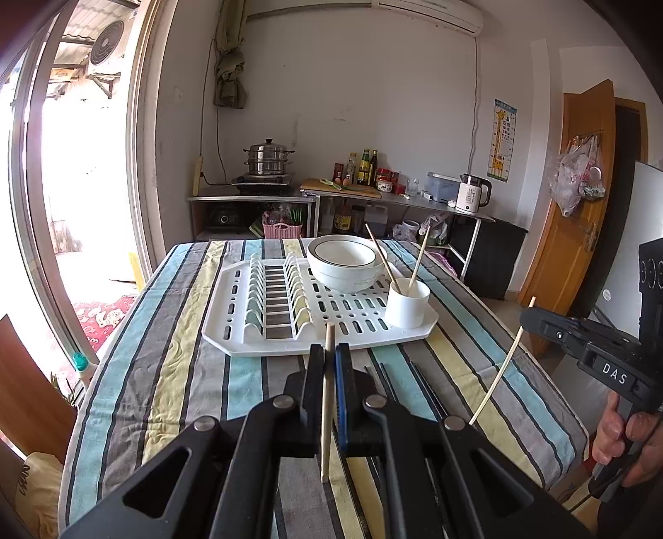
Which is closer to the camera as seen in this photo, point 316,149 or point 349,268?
point 349,268

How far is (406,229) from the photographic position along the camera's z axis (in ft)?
5.465

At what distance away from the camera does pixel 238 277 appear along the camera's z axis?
50.6cm

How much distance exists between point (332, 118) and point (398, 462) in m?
1.817

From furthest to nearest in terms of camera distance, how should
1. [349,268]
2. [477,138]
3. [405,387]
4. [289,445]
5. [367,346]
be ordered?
[477,138] → [349,268] → [367,346] → [405,387] → [289,445]

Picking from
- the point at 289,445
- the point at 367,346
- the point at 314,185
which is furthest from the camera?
the point at 314,185

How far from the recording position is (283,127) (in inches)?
57.99

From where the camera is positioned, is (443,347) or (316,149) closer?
(443,347)

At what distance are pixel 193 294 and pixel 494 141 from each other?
2177 millimetres

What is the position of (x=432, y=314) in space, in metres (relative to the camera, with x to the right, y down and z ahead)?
(0.188, 0.052, 0.429)

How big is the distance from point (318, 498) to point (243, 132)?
188.3cm

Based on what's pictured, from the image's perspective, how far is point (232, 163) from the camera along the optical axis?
1565mm

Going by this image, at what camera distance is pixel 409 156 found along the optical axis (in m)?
1.559

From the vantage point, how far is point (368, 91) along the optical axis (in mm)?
1344

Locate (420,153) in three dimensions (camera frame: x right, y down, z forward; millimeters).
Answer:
(654, -927, 1543)

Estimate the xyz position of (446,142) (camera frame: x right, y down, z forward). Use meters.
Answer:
(0.855, -1.034, 1.487)

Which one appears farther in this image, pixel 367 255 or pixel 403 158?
pixel 403 158

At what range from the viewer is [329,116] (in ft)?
4.733

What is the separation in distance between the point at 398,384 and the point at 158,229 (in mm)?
1252

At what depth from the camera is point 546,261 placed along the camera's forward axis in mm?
1481

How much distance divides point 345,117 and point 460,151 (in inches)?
34.50

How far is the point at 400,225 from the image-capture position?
1683mm

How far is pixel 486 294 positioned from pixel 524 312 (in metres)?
2.110
